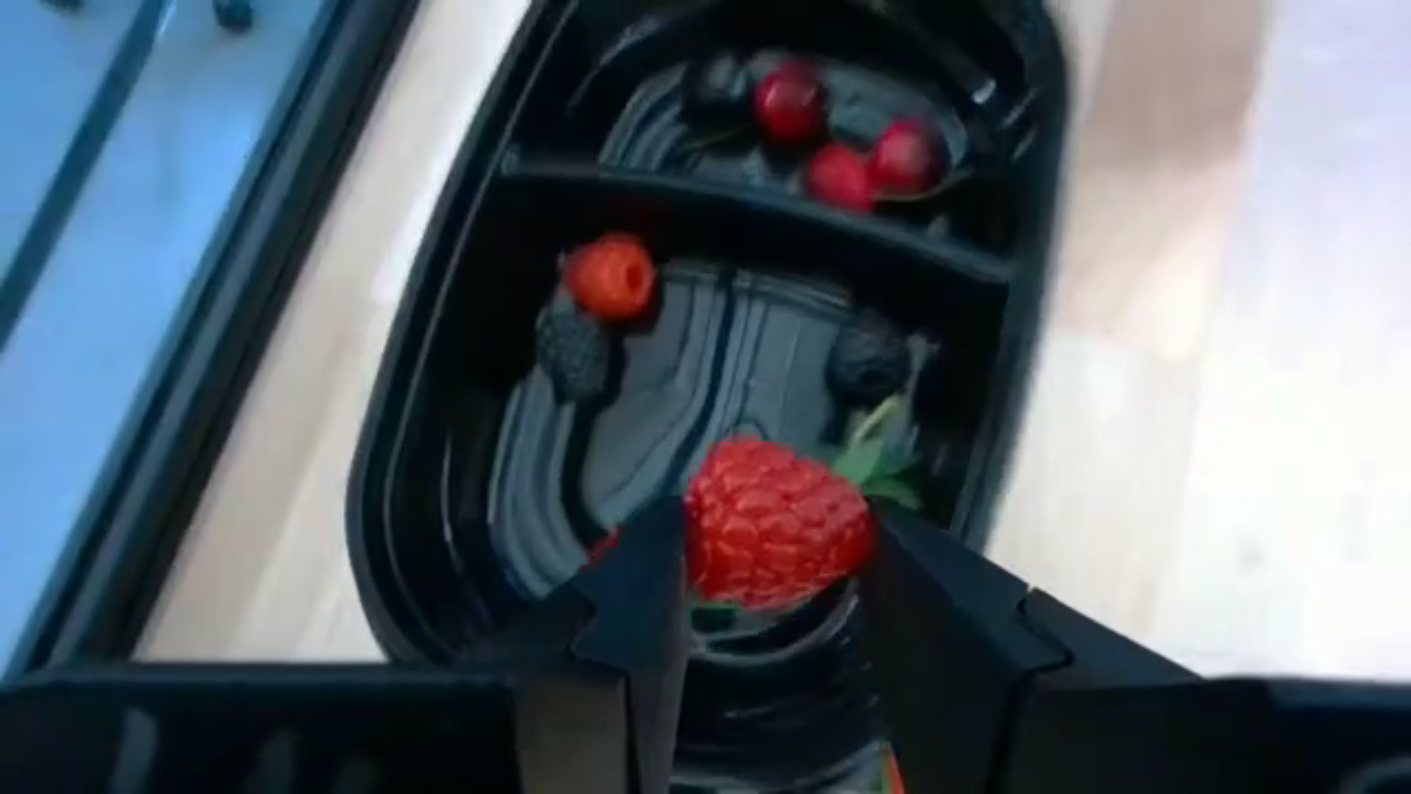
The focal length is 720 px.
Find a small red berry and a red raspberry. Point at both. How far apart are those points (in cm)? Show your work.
Small red berry: pixel (611, 274), depth: about 21.3 cm
Red raspberry: pixel (770, 523), depth: about 9.3 cm
Offset in the image plane: about 6.6 cm
Depth offset = 21.3 - 9.3 = 12.0 cm
Straight-line distance = sqrt(offset in the image plane^2 + depth offset^2) = sqrt(6.6^2 + 12.0^2) = 13.7 cm
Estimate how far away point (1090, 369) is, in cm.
21.2
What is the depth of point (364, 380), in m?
0.237
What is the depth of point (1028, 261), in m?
0.175
